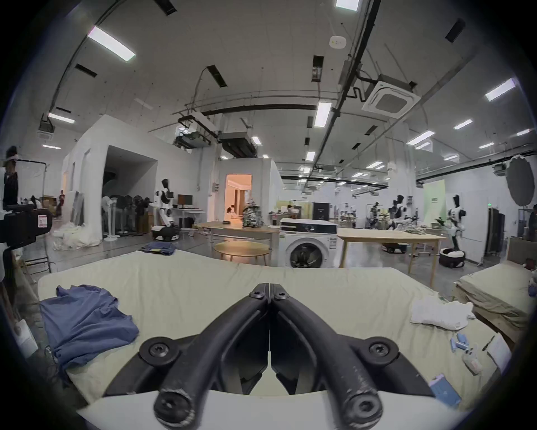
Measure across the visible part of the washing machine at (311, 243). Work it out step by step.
Actual span ≈ 59.0 cm
Edge pixels: (278, 242), (336, 245)
Apparent span = √((336 − 278)² + (245 − 242)²) = 58 px
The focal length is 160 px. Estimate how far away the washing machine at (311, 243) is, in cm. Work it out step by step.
Depth = focal length × actual span ÷ apparent span = 160 × 59.0 ÷ 58 = 162.8 cm
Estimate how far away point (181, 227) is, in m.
5.225
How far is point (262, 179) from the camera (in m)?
6.657
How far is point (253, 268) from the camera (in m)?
1.013
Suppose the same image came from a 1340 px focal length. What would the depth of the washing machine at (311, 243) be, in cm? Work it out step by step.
Depth = focal length × actual span ÷ apparent span = 1340 × 59.0 ÷ 58 = 1363.1 cm
